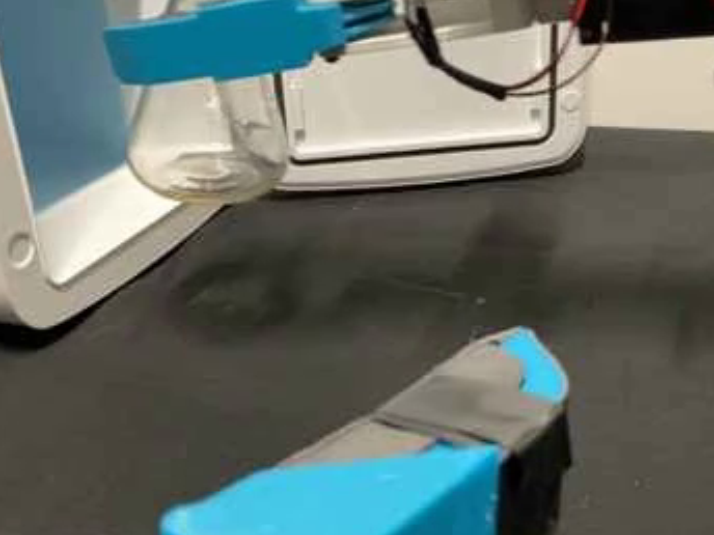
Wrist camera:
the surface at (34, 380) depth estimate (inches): 19.4
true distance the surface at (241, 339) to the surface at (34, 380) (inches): 4.3
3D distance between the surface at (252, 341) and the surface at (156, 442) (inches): 3.9
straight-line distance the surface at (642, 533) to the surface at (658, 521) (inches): 0.4
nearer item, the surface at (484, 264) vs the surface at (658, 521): surface at (658, 521)
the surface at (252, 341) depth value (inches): 20.4
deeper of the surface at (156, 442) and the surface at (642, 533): surface at (156, 442)
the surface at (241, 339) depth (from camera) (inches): 20.5
